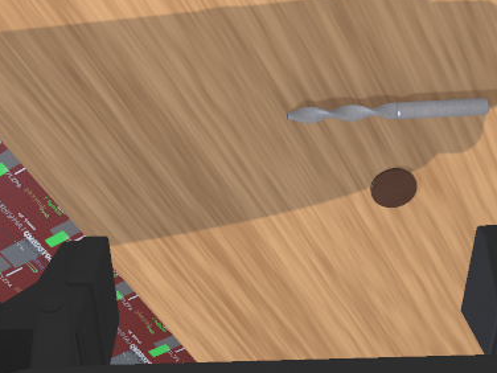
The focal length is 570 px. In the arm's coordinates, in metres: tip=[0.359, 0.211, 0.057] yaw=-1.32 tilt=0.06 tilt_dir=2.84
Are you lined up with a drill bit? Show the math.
Drill bit: pixel (395, 110)
Where the gripper would land: (263, 56)
Gap right in the image ≈ 0.065 m
Gap up in the image ≈ -0.027 m
Image right, in the arm's axes = (cos(yaw), sin(yaw)) = (cos(-1.32), sin(-1.32)) = (0.248, -0.969)
Image up, in the arm's axes = (-sin(yaw), cos(yaw)) = (0.969, 0.248)
Move = gap right × image right + gap up × image up = 0.065 × (0.248, -0.969) + (-0.027) × (0.969, 0.248) = (-0.010, -0.070) m
New position = tip + move = (0.359, 0.211) + (-0.010, -0.070) = (0.349, 0.141) m
Distance to move = √((-0.010)² + (-0.070)²) = 0.071 m
Lined up (within 0.02 m)? 0.071 ≥ 0.02, so no
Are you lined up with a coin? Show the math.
Coin: pixel (393, 188)
Where the gripper would land: (263, 56)
Gap right in the image ≈ 0.070 m
Gap up in the image ≈ -0.076 m
Image right, in the arm's axes = (cos(yaw), sin(yaw)) = (cos(-1.32), sin(-1.32)) = (0.248, -0.969)
Image up, in the arm's axes = (-sin(yaw), cos(yaw)) = (0.969, 0.248)
Move = gap right × image right + gap up × image up = 0.070 × (0.248, -0.969) + (-0.076) × (0.969, 0.248) = (-0.056, -0.087) m
New position = tip + move = (0.359, 0.211) + (-0.056, -0.087) = (0.303, 0.124) m
Distance to move = √((-0.056)² + (-0.087)²) = 0.103 m
Lined up (within 0.02 m)? 0.103 ≥ 0.02, so no
